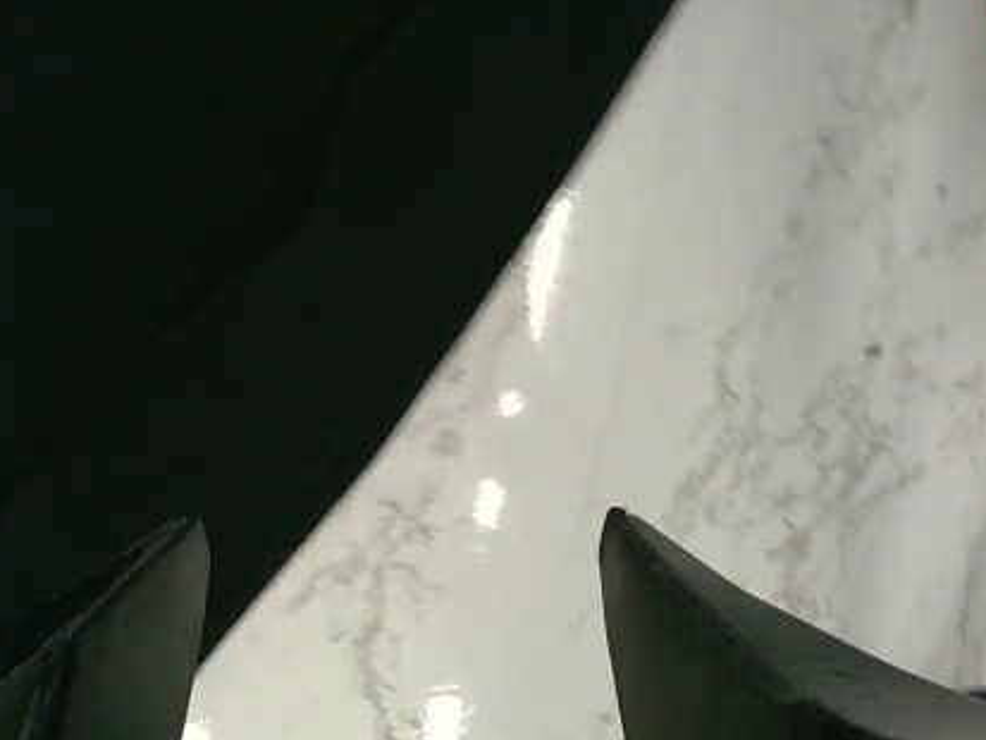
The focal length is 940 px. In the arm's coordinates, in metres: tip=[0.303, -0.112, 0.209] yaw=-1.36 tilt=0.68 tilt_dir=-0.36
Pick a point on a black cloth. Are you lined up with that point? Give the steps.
Black cloth: pixel (87, 180)
Spot straight below the gripper: (174, 313)
Error right in the picture: about -0.025 m
Error up in the picture: about 0.045 m
Picture right, in the arm's axes = (cos(yaw), sin(yaw)) = (cos(-1.36), sin(-1.36)) = (0.209, -0.978)
Picture up, in the arm's axes = (-sin(yaw), cos(yaw)) = (0.978, 0.209)
Move = error right * picture right + error up * picture up = -0.025 * (0.209, -0.978) + 0.045 * (0.978, 0.209) = (0.039, 0.034) m
New position = tip + move = (0.303, -0.112) + (0.039, 0.034) = (0.342, -0.078) m
Length of the move = sqrt(0.039^2 + 0.034^2) = 0.052 m
Lined up (within 0.02 m)? 0.052 >= 0.02, so no
